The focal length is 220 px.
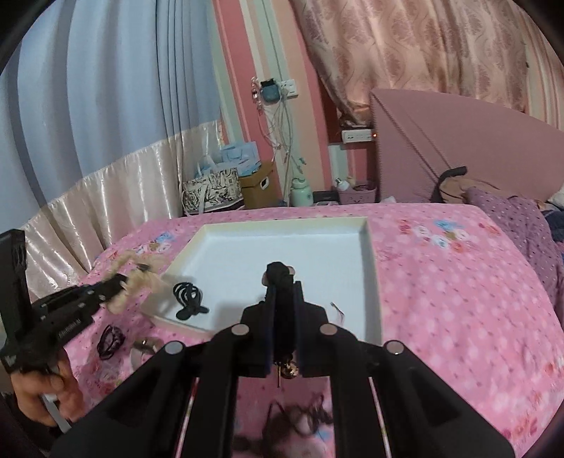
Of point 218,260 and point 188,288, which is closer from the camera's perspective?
point 188,288

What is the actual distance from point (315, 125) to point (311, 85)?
21.0 centimetres

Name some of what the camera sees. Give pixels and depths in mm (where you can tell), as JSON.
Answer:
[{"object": "cream scrunchie", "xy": [138, 278], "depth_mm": 182}, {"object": "black hair tie", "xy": [111, 340]}, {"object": "pink headboard", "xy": [458, 152], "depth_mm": 722}, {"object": "black scrunchie", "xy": [279, 275], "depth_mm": 120}, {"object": "black hair clip", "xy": [189, 298], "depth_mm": 269}]

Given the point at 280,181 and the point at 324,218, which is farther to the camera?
the point at 280,181

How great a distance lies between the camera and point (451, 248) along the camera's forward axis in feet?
0.902

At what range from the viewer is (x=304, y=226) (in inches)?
15.47

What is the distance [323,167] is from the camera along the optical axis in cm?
107.0

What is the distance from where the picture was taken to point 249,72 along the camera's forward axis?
2.839 feet

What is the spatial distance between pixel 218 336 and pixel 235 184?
819 millimetres

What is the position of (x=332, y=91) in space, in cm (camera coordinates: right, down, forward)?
(22.6, -63.1, 81.8)

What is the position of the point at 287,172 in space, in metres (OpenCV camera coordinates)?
(0.026, -0.312, 1.128)

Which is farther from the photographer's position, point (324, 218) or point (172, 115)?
point (172, 115)

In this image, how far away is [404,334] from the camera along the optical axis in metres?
0.196

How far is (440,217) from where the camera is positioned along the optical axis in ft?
1.152

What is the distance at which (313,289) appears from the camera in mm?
292

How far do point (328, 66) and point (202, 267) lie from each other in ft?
3.025

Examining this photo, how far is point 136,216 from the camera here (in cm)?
63.6

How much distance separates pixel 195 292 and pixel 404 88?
1.121 meters
